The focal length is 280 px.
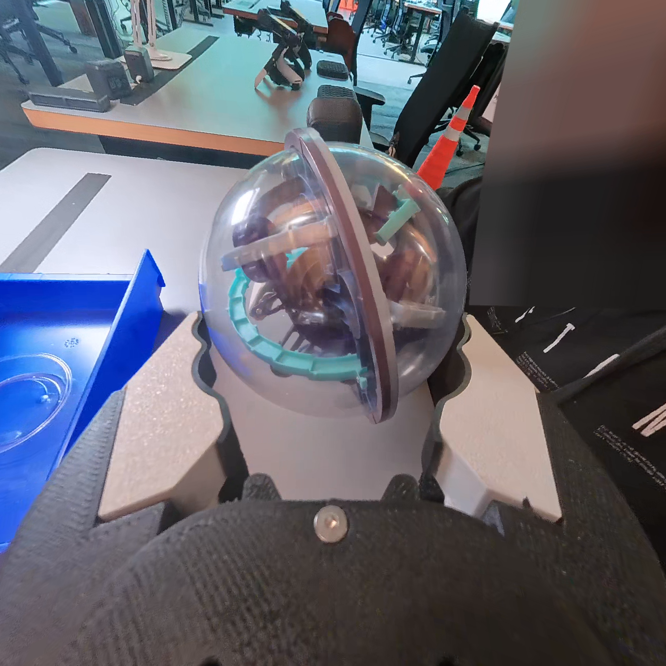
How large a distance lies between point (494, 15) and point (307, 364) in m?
6.576

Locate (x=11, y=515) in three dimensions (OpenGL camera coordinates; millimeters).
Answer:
(-279, -159, -243)

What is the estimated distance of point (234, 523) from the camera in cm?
5.0

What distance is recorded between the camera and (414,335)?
109mm

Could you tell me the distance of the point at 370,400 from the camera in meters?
0.105

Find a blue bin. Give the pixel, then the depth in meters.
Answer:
(119, 313), 0.266 meters

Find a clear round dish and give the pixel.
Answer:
(32,396)

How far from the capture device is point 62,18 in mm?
3651

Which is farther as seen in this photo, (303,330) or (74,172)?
(74,172)

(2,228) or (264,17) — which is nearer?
(2,228)

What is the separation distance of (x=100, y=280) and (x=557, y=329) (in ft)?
1.709

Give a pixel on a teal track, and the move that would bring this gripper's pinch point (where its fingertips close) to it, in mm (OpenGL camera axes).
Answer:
[288,357], offset (-17, -24, 45)

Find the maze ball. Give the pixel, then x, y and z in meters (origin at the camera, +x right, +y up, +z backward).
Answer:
(330, 277), at (-0.001, 0.019, -0.097)

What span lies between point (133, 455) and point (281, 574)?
1.77 inches

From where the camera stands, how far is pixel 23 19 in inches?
79.00

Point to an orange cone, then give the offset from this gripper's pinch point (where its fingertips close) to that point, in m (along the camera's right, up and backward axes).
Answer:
(450, 144), offset (0.837, 1.325, -1.833)

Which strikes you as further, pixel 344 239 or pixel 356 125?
pixel 356 125

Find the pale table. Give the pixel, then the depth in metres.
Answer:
(108, 202), 0.530 metres

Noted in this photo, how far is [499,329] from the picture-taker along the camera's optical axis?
0.335 m

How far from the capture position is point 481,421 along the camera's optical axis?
0.074m

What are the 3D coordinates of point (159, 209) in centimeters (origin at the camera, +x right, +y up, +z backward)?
(-33.2, 23.6, -53.5)

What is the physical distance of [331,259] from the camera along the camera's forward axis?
0.308 ft

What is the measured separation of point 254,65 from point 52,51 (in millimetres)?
4062
